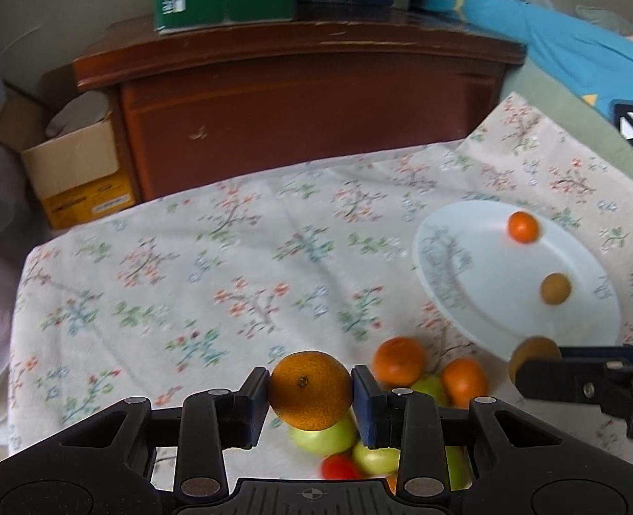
Along the camera's viewing axis, pixel 420,217 is 36.3 centimeters out.
Relative to the camera, the wooden cabinet located at 307,103 sits at a depth of 35.2 centimeters.
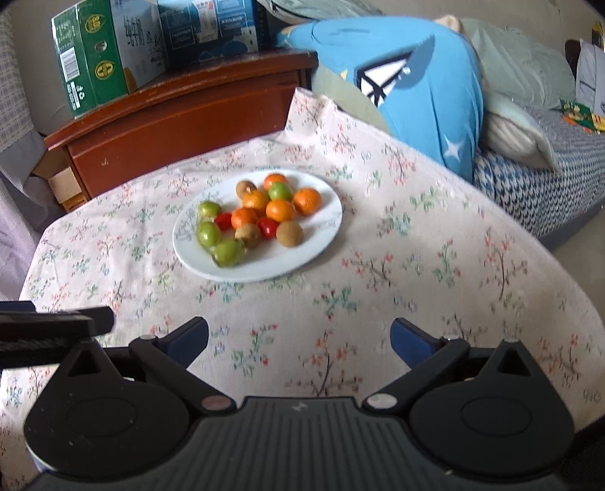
Along the camera's viewing axis, the blue plush cushion located at 424,95 is 22.1 centimeters out.
Relative to the camera, pixel 339,308 sits at a depth of 24.7 centimeters.
